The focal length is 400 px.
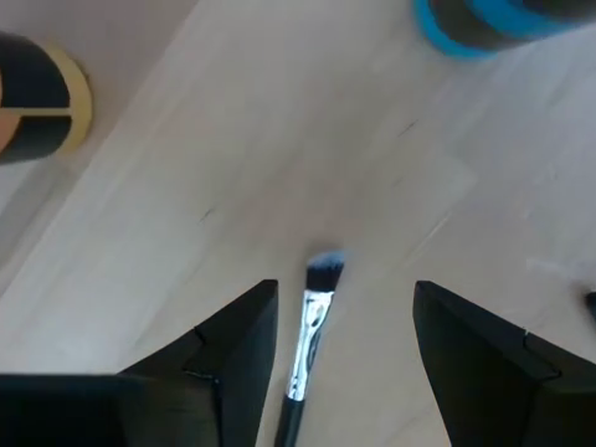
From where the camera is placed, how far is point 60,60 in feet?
0.360

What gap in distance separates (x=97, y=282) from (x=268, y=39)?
9.7 centimetres

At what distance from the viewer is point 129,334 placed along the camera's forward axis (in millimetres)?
142

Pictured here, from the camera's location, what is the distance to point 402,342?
13.5cm

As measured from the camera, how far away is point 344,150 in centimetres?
12.0

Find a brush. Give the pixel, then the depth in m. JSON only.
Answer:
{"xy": [311, 325], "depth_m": 0.133}

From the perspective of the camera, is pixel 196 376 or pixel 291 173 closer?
pixel 196 376

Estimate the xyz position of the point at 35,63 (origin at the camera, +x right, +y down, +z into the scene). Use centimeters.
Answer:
(-6.4, -3.9, 9.8)

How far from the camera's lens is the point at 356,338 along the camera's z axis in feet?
0.445

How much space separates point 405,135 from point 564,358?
0.238 feet

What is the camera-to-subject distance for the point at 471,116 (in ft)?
0.375

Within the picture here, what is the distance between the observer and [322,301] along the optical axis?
130 mm

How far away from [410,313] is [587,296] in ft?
0.185

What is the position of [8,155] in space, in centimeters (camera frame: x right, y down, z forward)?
(-7.0, -1.6, 9.8)

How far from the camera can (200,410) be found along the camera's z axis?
0.053 meters

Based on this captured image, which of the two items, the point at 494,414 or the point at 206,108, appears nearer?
the point at 494,414
